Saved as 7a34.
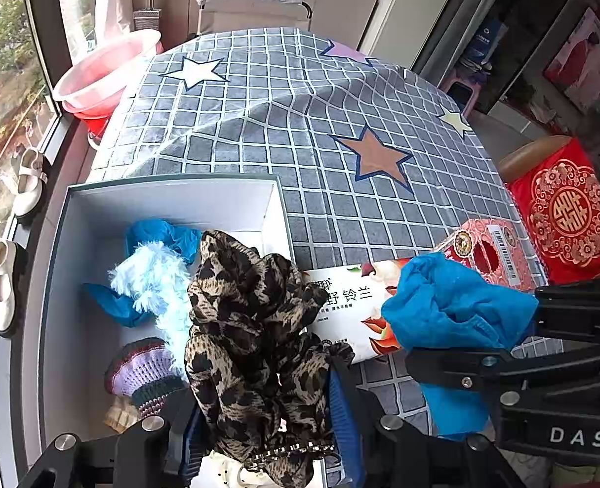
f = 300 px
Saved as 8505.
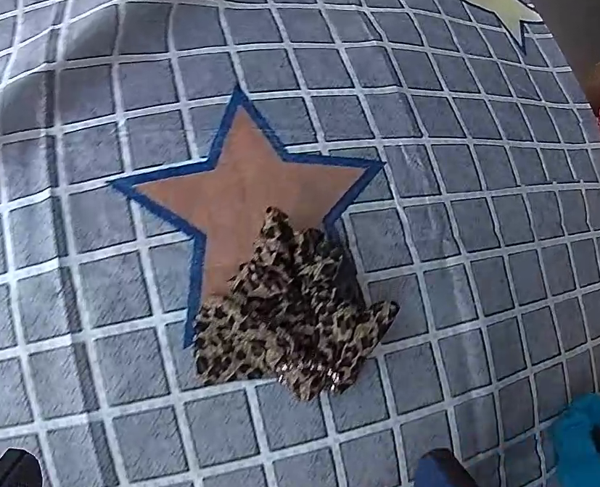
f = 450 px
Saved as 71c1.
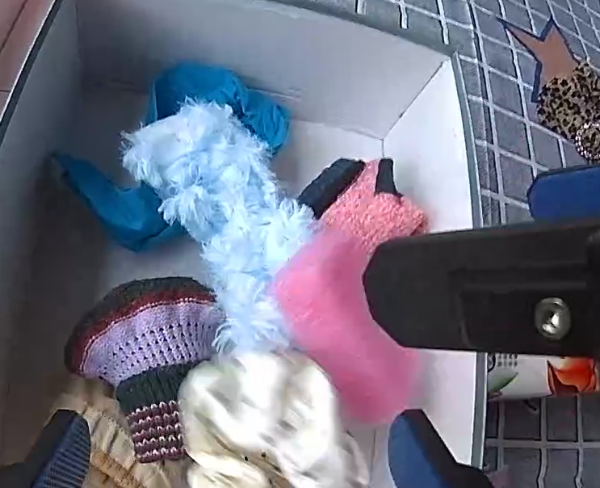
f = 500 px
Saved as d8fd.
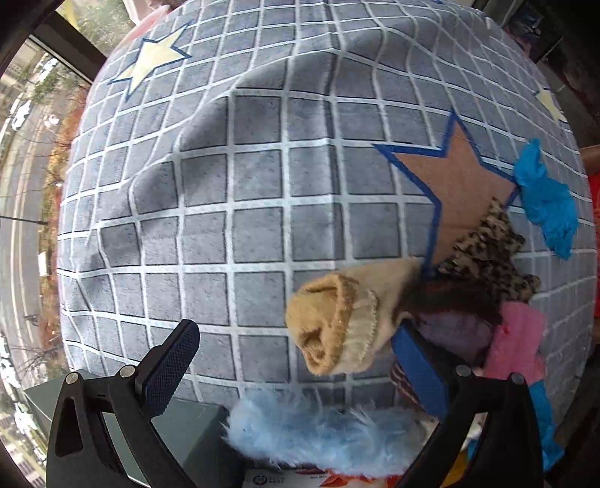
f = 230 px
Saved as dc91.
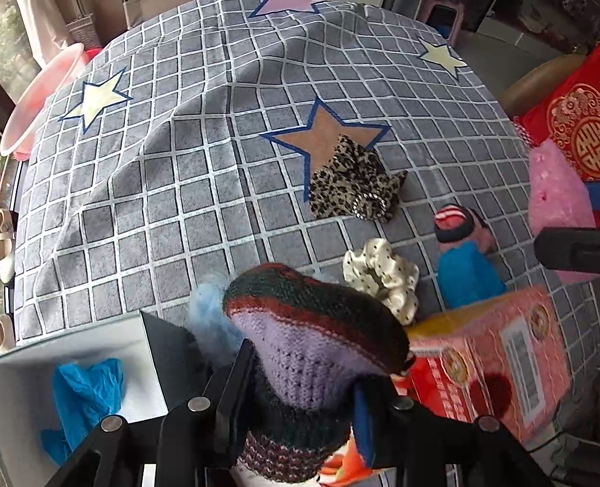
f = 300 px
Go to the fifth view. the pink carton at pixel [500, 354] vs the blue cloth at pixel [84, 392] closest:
pink carton
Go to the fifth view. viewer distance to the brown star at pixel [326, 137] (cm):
33.4
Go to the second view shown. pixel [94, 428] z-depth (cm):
19.5
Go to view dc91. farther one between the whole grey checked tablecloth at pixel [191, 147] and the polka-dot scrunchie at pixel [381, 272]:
whole grey checked tablecloth
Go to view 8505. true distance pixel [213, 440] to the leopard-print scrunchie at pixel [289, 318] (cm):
7.5
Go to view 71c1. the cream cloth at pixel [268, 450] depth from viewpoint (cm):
16.3
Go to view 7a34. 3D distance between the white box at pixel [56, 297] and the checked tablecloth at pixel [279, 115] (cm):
40.2
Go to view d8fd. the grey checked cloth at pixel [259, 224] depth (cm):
14.3
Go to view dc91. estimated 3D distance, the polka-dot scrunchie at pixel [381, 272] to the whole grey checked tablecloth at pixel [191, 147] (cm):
24.7
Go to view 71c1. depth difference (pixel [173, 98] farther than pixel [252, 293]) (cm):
5.8
